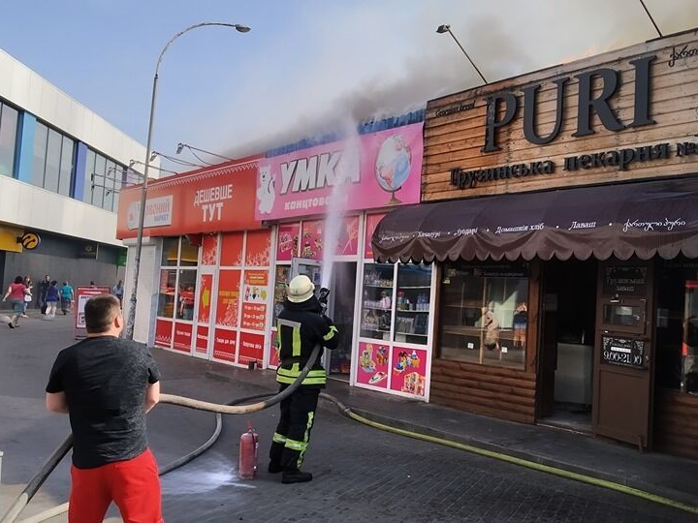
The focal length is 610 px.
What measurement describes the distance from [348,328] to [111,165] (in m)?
32.0

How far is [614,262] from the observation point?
299 inches

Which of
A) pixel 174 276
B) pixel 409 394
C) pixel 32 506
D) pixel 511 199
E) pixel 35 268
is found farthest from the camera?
pixel 35 268

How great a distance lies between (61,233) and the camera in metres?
33.0

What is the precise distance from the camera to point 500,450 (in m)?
6.97

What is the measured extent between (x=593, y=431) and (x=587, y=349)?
2.19m

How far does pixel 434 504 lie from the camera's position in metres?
5.24

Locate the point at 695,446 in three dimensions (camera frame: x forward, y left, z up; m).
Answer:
(6.75, -3.88, -2.08)

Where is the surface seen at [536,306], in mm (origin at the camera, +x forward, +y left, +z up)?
(8336, -2577, -619)

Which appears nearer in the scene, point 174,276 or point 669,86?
point 669,86

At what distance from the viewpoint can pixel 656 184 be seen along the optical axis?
683 cm

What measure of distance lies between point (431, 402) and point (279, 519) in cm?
511

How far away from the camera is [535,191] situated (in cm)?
826

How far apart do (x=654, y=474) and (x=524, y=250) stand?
2.76 m

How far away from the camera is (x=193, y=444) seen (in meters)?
7.11

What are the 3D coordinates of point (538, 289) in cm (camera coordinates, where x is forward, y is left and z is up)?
(834, -261, -38)

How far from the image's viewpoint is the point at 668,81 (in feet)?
23.3

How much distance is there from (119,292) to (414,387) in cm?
2521

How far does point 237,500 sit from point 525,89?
21.5 ft

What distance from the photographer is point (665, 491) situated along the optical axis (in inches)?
222

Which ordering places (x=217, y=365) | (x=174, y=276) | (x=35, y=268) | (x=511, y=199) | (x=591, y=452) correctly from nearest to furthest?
(x=591, y=452) < (x=511, y=199) < (x=217, y=365) < (x=174, y=276) < (x=35, y=268)

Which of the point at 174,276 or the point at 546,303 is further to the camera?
the point at 174,276

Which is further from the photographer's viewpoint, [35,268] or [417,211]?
[35,268]
